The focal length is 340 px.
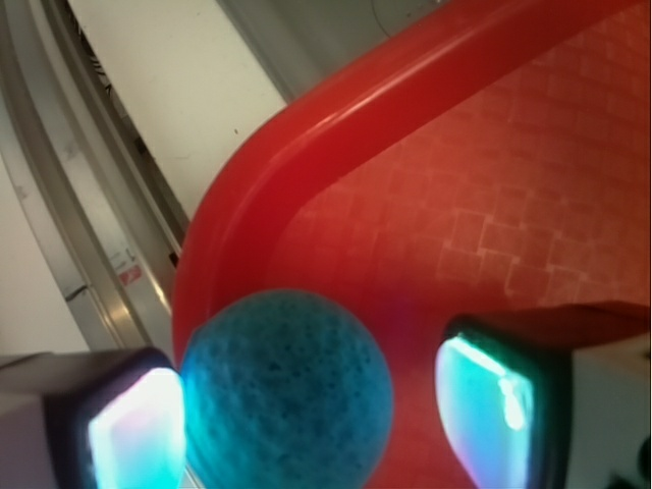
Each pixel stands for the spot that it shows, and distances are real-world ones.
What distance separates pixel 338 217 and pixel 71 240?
73 millimetres

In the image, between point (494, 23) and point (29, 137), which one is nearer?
point (494, 23)

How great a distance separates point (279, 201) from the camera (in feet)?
0.260

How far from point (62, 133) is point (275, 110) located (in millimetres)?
61

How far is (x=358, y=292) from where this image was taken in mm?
83

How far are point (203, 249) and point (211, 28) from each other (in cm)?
6.9

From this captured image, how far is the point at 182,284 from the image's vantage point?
76 mm

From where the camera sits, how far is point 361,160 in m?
0.081

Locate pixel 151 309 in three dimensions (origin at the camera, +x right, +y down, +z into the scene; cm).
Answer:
(-4.0, 1.5, 8.4)

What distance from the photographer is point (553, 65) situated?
74 mm

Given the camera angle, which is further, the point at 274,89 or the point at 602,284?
the point at 274,89

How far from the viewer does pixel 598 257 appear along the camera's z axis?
72mm

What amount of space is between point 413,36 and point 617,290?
0.073 metres

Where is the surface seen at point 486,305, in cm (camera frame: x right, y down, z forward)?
(4.1, 1.3, 7.7)

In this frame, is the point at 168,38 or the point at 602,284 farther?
the point at 168,38

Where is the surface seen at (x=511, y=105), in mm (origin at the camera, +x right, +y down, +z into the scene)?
(48, -34, 76)

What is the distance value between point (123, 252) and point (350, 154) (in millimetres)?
62

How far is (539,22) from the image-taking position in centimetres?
6.7

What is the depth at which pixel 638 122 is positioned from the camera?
71 millimetres

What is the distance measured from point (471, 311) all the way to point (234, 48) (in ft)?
0.313

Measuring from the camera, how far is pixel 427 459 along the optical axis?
3.12 inches
